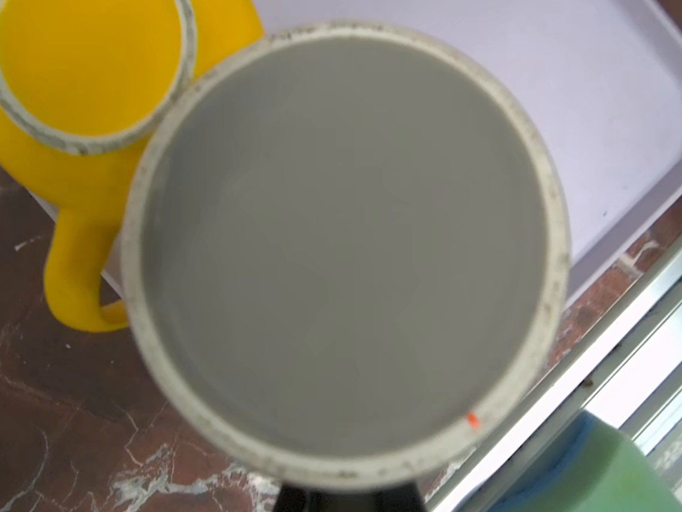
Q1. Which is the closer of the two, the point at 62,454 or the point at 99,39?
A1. The point at 99,39 is the nearer one.

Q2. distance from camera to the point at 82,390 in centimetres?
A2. About 20.4 cm from the camera.

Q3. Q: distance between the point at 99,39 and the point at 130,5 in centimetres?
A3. The distance is about 1.1 cm.

